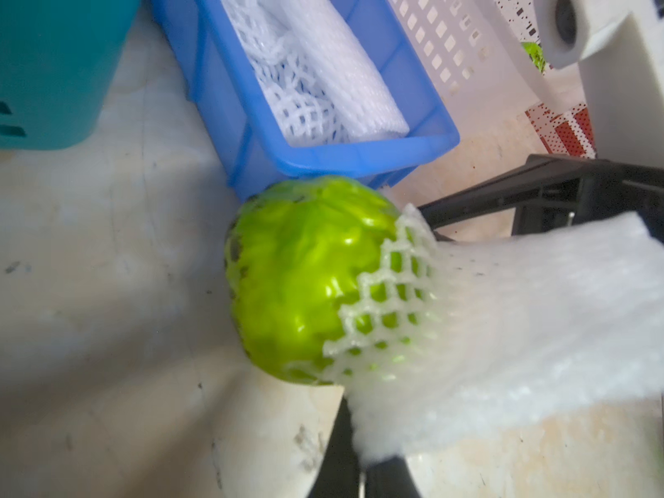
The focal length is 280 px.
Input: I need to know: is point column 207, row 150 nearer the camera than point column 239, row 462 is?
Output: Nope.
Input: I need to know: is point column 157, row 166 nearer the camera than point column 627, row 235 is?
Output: Nope.
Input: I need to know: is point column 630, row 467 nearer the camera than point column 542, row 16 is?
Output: Nope.
